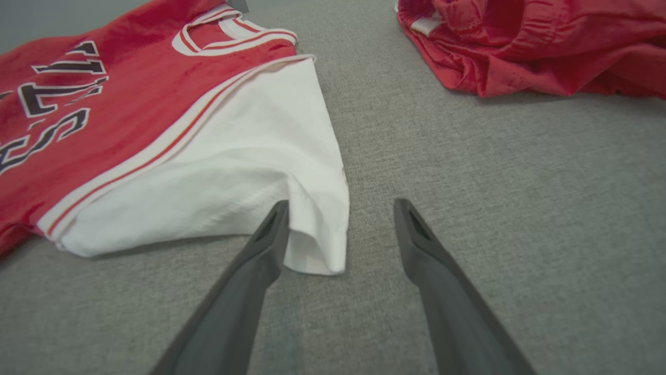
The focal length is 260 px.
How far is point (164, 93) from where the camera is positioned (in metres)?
0.173

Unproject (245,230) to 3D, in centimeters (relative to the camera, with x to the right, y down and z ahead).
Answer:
(-3.8, 1.9, 11.3)

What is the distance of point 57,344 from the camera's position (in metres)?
0.097

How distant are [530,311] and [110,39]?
1.173 feet

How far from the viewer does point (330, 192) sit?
11.8cm

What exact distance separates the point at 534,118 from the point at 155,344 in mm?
209

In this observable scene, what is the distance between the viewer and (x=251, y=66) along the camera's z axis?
176 mm

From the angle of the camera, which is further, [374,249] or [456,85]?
[456,85]

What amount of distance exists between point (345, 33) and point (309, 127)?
0.444ft

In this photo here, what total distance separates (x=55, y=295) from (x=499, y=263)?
0.189 m

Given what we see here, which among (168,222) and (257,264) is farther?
(168,222)

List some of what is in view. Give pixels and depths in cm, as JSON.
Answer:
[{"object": "white sleeve", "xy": [312, 245], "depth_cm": 10.4}]

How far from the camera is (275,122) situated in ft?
0.446

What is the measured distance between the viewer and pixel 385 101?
0.156 metres

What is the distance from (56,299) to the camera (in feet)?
0.347

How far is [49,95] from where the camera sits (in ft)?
0.636

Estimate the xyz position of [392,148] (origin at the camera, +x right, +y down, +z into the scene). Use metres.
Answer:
(0.031, -0.020, 0.135)

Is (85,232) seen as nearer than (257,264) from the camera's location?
No
